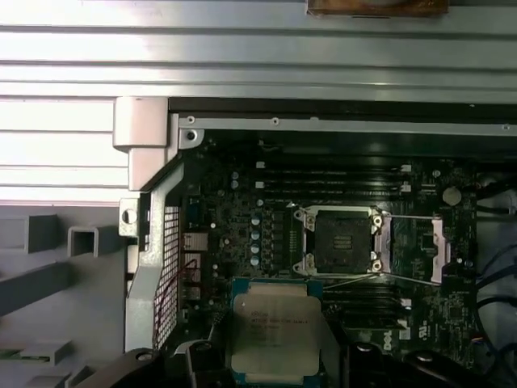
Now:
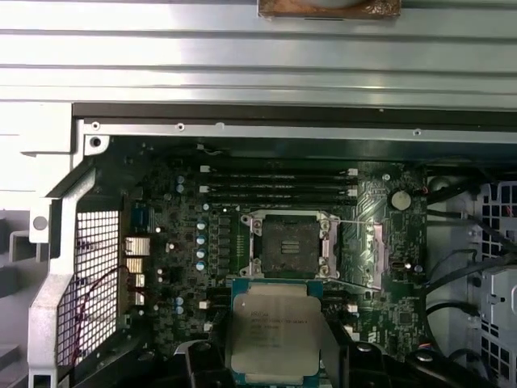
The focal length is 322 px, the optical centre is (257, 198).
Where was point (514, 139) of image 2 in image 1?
out of view
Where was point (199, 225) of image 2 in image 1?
[253, 221]
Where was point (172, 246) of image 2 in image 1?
[227, 242]
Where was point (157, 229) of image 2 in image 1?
[212, 225]
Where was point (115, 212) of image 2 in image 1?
[177, 208]
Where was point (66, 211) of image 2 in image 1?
[155, 204]
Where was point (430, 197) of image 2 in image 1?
[479, 193]
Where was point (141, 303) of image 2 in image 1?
[197, 298]
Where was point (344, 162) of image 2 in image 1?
[396, 159]
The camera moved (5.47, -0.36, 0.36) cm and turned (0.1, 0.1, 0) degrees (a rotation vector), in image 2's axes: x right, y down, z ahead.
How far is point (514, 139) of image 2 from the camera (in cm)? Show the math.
In image 1: out of view, so can't triangulate
Depth ~ 18.4 cm
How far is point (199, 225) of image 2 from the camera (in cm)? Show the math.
In image 1: (253, 221)
Lens distortion: small
With the camera's turn undone = (253, 221) rotated by (-0.1, -0.1, 0) degrees = (252, 222)
Shift in x = 252 - 199 = 53 px
Pixels from centre = 252 - 257 = -5 px
Depth = (focal length * move right - pixels from centre * move ahead) / shift = (322 * 5.47 - (-5) * 0.36) / 53 = (1761.34 - (-1.8)) / 53 = 1763.14 / 53 = 33.3 cm
